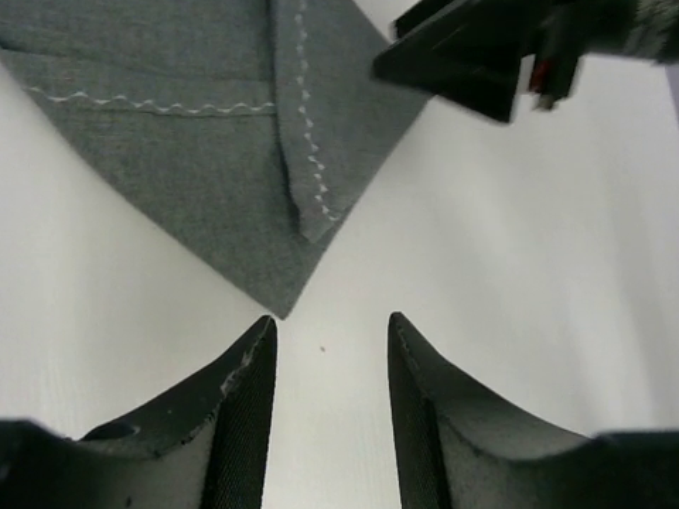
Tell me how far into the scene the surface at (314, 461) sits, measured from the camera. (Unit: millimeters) 355 millimeters or so.
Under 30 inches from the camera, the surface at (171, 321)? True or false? True
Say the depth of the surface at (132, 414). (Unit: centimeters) That's 8.4 centimeters.
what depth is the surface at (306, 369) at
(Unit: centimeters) Around 36.5 centimeters.
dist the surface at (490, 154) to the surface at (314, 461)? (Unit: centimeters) Roughly 30.8 centimeters.
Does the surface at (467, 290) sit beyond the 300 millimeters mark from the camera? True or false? True
